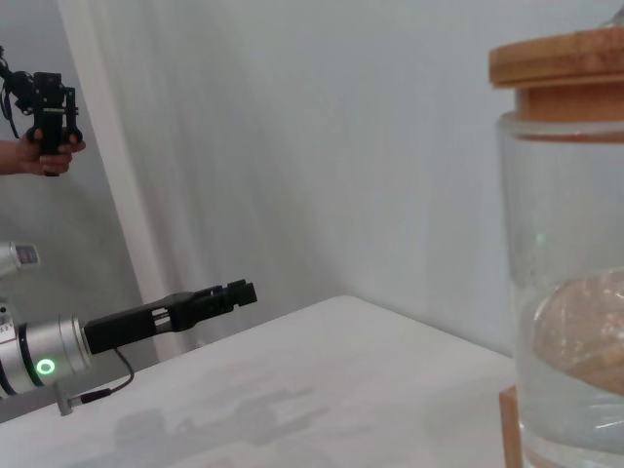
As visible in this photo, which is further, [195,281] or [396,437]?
[195,281]

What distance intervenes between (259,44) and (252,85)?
0.254 feet

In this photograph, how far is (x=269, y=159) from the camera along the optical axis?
3.409 ft

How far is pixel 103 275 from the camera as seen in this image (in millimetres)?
1768

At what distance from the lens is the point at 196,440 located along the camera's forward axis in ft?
1.966

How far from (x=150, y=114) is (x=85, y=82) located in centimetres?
34.3

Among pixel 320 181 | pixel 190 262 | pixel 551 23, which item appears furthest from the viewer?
pixel 190 262

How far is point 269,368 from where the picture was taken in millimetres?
726

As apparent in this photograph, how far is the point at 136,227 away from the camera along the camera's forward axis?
1729 millimetres

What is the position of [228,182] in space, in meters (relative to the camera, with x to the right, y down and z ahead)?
(-0.183, -0.108, 1.202)

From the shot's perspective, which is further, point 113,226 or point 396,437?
point 113,226

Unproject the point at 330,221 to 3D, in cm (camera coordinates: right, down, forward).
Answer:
(1.8, -2.2, 93.1)

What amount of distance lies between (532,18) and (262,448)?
0.481 metres

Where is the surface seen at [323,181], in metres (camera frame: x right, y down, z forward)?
(0.007, -0.084, 0.918)

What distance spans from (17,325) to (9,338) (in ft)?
0.055

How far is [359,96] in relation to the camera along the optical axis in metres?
0.793

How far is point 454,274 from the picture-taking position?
2.406 feet

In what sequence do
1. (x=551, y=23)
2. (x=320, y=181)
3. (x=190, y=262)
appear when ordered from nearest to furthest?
(x=551, y=23) → (x=320, y=181) → (x=190, y=262)

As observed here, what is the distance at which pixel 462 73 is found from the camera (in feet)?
2.104

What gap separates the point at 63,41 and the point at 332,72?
1127mm

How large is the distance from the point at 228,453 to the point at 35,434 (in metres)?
0.249

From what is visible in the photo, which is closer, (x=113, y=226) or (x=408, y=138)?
(x=408, y=138)

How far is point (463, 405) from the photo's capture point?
59.3cm
